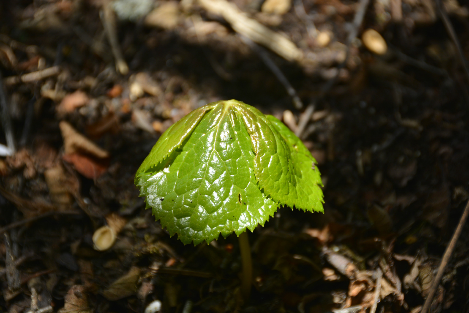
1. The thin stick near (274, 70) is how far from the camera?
241mm
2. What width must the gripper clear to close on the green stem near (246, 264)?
4mm
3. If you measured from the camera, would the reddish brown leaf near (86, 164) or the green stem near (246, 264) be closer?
the green stem
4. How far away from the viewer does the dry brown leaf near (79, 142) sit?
207mm
